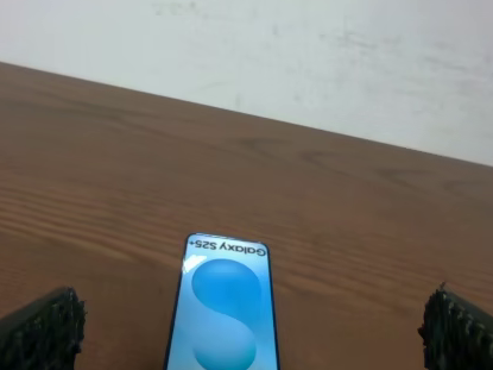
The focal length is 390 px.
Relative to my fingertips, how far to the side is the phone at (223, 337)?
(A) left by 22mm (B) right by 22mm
(A) left by 22mm
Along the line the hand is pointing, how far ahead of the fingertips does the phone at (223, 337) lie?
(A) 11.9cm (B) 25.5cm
(A) 11.9cm
